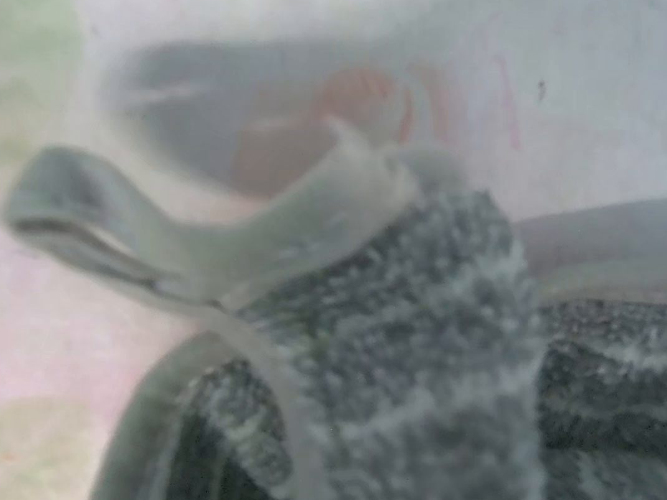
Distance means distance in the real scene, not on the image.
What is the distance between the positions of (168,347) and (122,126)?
0.036m

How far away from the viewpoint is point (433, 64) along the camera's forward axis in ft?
0.228

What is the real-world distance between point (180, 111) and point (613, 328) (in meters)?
0.081

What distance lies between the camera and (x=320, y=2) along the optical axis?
2.69 inches

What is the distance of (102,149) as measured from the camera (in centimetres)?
7.5

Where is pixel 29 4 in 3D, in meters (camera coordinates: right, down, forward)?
(-0.043, -0.033, 0.070)

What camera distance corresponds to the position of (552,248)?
0.249 ft

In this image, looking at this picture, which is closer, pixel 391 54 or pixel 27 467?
pixel 391 54

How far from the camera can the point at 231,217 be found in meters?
0.076

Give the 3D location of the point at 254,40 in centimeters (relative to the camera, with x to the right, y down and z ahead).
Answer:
(-1.2, -3.0, 7.0)

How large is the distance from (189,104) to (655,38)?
0.255 ft

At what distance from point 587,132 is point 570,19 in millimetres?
17

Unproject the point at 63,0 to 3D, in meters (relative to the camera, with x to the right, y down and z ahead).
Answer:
(-0.038, -0.033, 0.070)

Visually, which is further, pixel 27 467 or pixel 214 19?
pixel 27 467

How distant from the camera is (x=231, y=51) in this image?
2.77 inches

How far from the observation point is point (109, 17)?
70 millimetres

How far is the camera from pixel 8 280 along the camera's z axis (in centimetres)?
8.0

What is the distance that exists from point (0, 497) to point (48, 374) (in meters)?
0.031

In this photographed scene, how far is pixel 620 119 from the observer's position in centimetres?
7.0

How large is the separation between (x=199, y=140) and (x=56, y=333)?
4.3 cm
